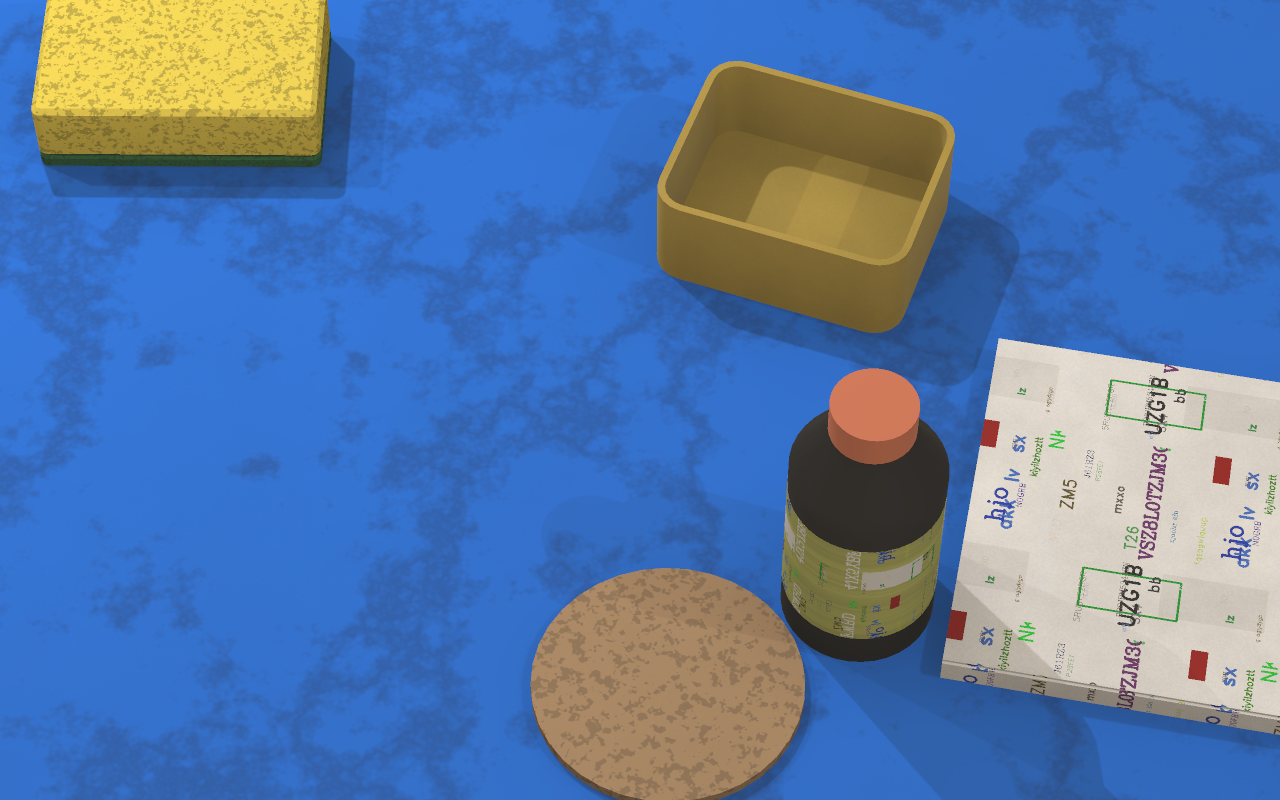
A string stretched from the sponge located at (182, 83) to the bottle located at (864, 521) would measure 0.4 m.
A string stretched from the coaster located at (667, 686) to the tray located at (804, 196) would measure 0.2 m.
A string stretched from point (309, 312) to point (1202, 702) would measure 0.4 m.
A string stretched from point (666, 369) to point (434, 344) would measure 0.1 m.
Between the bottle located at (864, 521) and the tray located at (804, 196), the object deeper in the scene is the tray.
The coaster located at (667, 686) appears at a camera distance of 1.2 m.
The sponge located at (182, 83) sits 1.4 m from the camera.
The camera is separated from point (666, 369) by 1.3 m.
